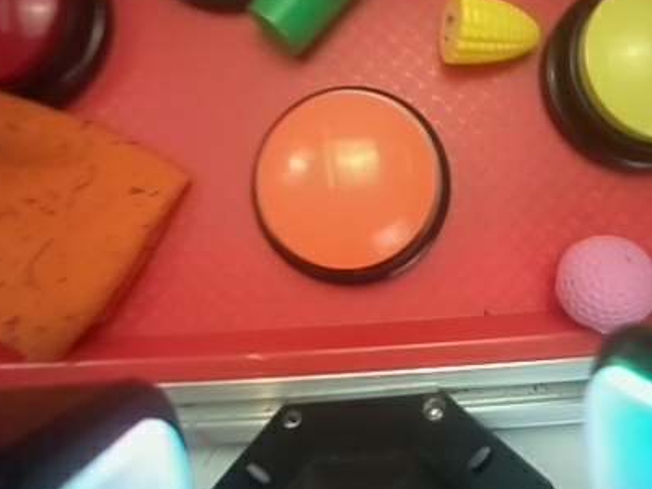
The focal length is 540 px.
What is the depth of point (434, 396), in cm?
22.6
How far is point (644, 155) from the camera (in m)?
0.23
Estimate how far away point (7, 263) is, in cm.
22.9
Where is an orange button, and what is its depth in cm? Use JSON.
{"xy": [351, 167], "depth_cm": 21.4}
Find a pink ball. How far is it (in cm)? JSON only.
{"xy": [605, 273], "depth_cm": 20.9}
